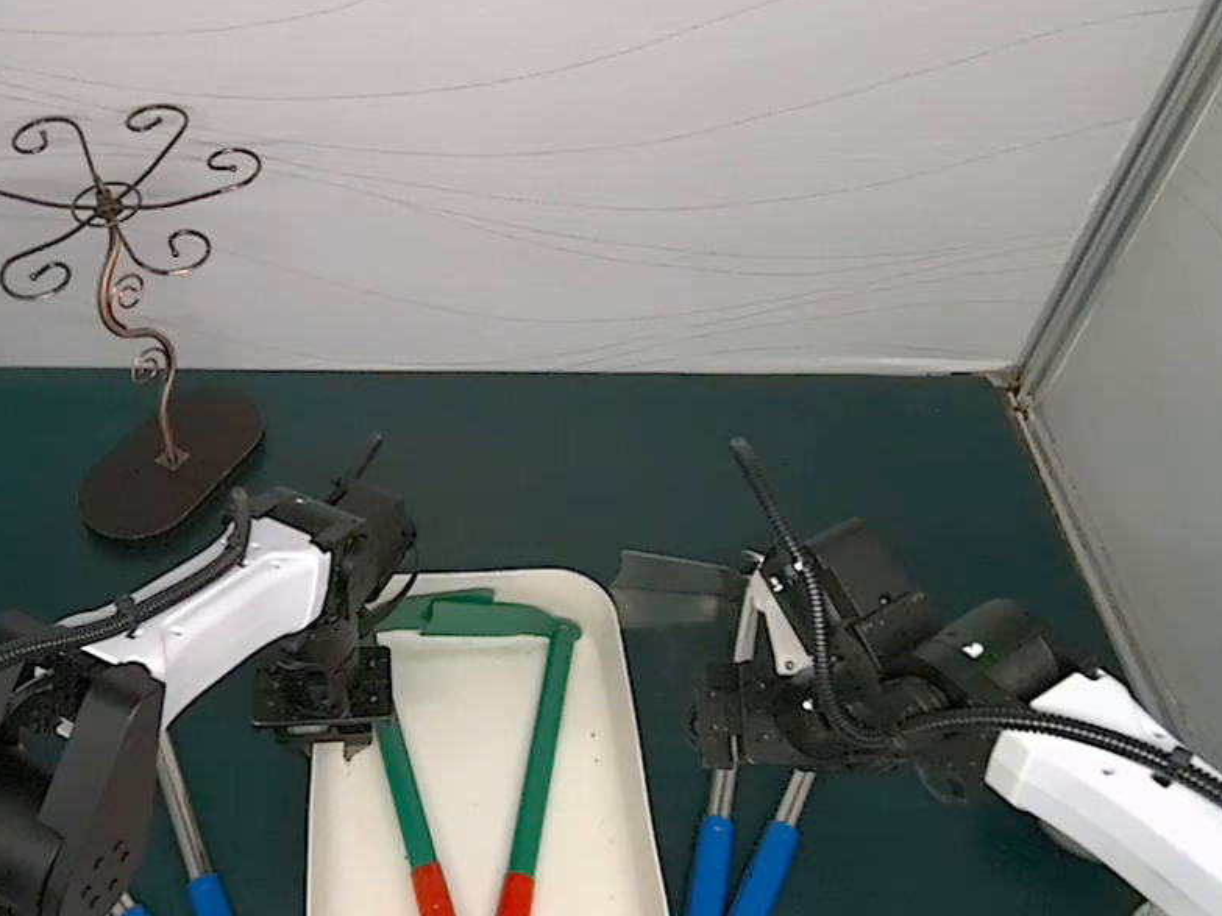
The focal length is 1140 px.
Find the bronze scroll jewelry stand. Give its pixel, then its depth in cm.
(108, 220), 92.8 cm
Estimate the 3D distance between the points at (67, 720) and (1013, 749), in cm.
44.7
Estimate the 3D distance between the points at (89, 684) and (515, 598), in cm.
52.5
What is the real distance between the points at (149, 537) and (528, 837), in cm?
46.1
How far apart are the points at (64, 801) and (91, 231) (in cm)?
54.9
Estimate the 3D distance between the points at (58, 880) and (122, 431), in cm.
72.2
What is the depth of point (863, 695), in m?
0.602
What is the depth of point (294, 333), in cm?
123.9
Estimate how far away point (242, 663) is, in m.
0.625
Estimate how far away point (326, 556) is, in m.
0.678
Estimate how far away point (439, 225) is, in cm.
113.6
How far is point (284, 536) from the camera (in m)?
0.679
